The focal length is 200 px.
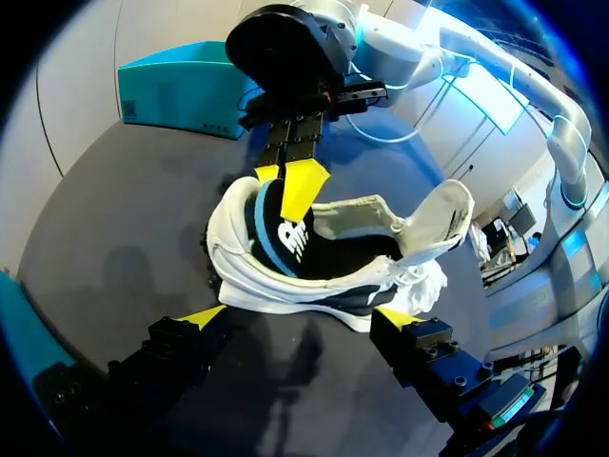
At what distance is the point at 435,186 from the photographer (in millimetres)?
497

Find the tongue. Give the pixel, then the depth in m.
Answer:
(442, 204), 0.124 m

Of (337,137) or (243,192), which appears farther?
(337,137)

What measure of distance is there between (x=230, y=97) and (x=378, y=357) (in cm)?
41.8

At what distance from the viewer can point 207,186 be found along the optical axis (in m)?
0.249

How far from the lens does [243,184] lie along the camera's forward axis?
0.421 feet

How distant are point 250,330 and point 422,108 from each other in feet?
7.455

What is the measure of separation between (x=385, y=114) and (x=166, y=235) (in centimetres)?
93.7

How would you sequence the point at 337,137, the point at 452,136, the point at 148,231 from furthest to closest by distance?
1. the point at 452,136
2. the point at 337,137
3. the point at 148,231

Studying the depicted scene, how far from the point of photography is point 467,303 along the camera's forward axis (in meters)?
0.296

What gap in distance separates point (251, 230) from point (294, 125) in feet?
0.288

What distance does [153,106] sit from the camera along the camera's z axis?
243mm

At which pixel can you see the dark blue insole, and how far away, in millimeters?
(286, 239), 127 millimeters

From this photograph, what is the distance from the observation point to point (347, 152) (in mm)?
407

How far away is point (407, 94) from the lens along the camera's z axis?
143.1 cm

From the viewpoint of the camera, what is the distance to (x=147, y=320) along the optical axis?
0.143m

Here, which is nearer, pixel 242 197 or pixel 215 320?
pixel 215 320

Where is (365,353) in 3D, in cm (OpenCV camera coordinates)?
(7.4, 14.1, 19.7)

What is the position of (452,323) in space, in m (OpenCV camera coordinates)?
(0.267, 0.160, 0.257)
